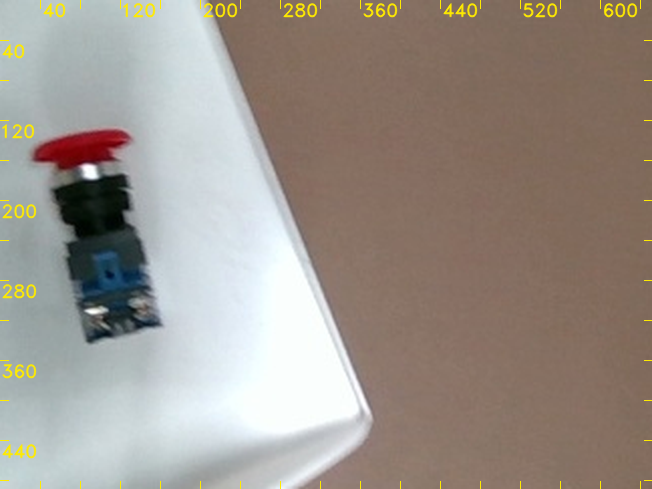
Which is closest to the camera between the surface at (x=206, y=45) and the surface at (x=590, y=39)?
The surface at (x=206, y=45), I think.
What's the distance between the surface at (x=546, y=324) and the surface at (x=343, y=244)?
About 14.2 cm apart.
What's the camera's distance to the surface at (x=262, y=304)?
33.0 cm.
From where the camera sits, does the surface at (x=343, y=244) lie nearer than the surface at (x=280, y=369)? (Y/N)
N
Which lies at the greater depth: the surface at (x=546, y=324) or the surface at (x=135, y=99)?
The surface at (x=546, y=324), I'd say.
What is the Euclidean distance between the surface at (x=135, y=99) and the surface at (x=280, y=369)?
Looks like 12.9 cm.
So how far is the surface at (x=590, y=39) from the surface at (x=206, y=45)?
Straight line: 29.6 cm.
